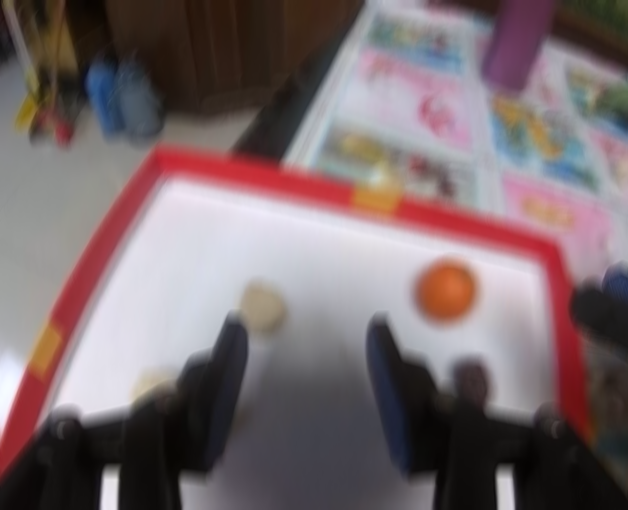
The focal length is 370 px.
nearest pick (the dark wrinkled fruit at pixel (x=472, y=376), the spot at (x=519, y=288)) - The dark wrinkled fruit at pixel (x=472, y=376)
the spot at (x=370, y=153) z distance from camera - 27 cm
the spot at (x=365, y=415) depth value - 16 cm
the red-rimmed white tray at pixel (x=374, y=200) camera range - 20 cm
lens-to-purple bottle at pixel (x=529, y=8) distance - 27 cm
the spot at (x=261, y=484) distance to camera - 13 cm
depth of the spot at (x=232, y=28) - 119 cm
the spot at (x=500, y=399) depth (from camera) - 17 cm
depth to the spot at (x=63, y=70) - 143 cm
